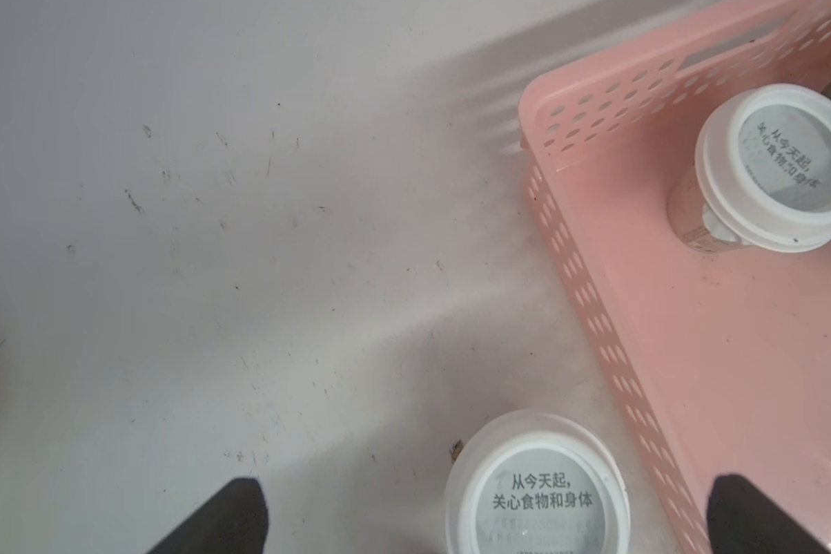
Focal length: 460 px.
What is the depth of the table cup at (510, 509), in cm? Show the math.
Physical size: about 6.9 cm
Opposite edges: (446, 509), (629, 509)
Size in pixels = 629 - 446 = 183 px
Depth = focal length * physical size / size in pixels = 460 * 6.9 / 183 = 17.3 cm
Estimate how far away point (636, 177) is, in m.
0.284
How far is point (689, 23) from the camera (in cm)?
21.8
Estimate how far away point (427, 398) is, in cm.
25.1
